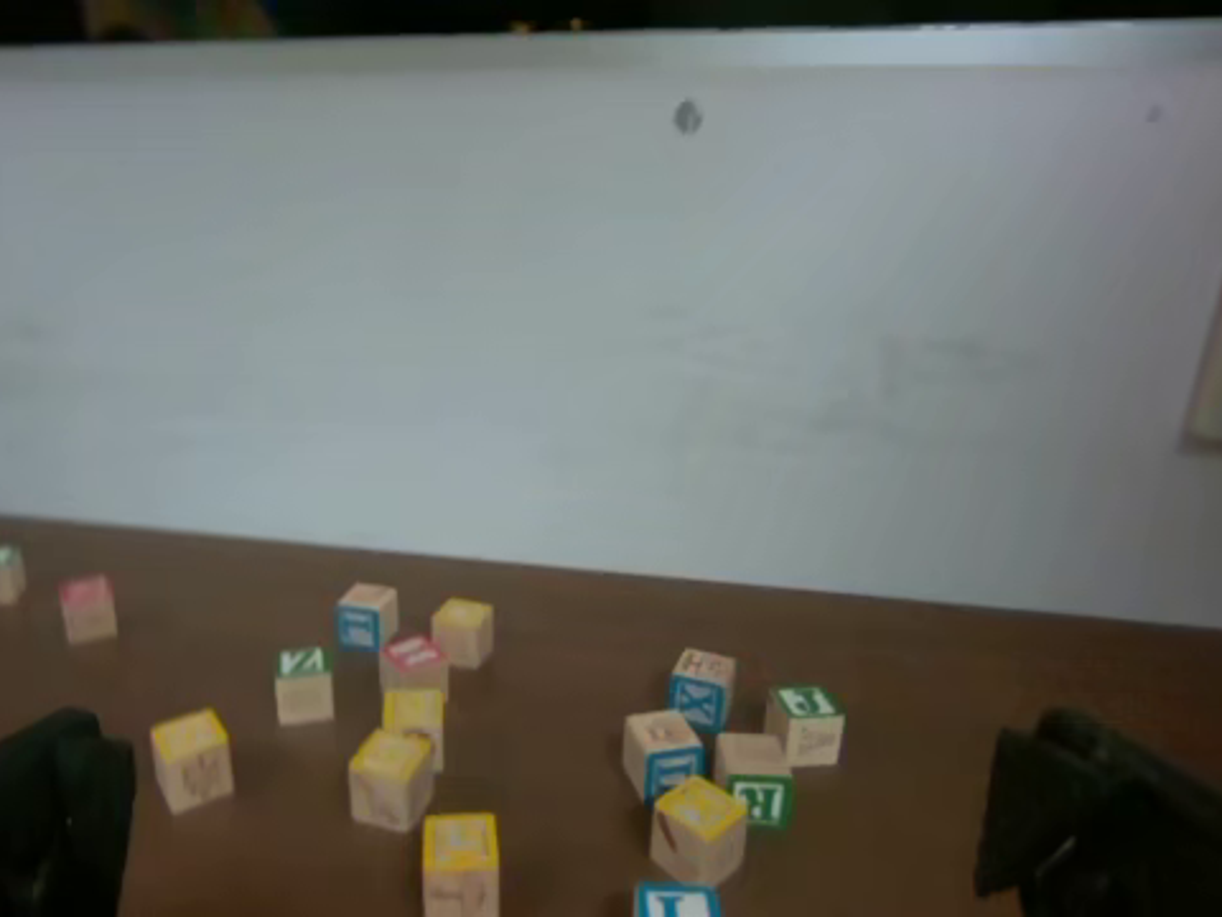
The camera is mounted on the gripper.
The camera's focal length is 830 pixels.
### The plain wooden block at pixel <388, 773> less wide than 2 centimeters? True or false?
false

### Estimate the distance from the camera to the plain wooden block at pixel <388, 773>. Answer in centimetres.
38.7 centimeters

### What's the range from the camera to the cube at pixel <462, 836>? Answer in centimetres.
34.7 centimeters

